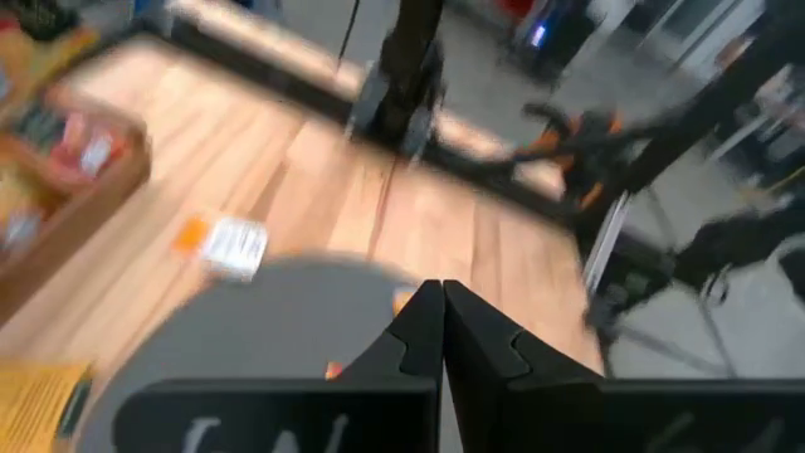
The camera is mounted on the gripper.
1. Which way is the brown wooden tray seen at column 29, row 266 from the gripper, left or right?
left
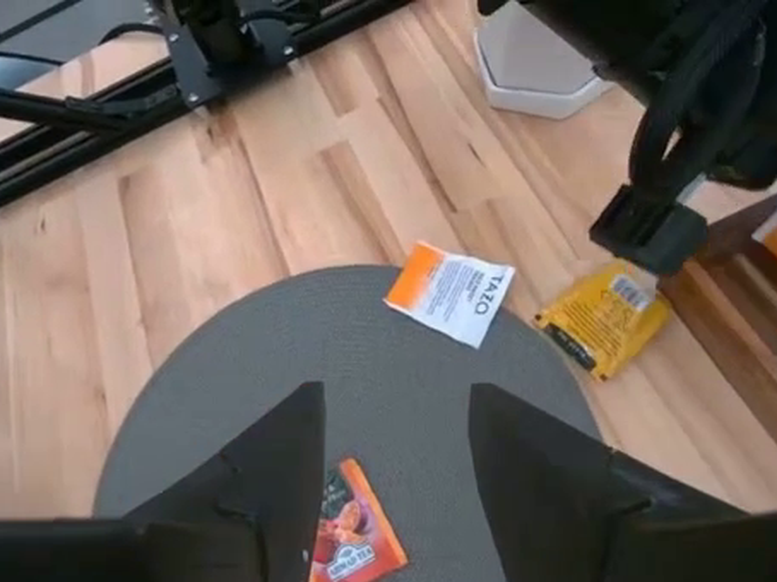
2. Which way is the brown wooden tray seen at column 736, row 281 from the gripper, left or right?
right
